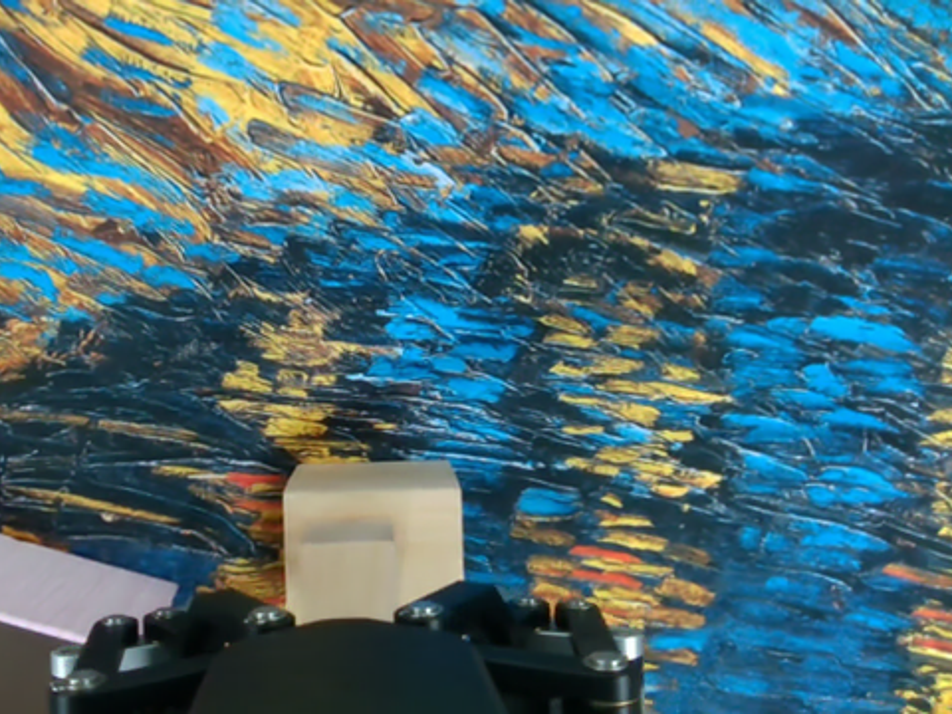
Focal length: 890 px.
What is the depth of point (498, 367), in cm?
35.2
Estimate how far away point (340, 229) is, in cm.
35.0
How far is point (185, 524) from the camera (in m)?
0.361
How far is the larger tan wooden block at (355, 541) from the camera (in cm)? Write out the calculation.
Physical size ≈ 6.0 cm
Opposite edges: (284, 543), (461, 539)
Size in the image = √((461 − 284)² + (543 − 539)²) = 177 px
Depth = focal length × physical size ÷ size in the image = 890 × 6.0 ÷ 177 = 30.2 cm
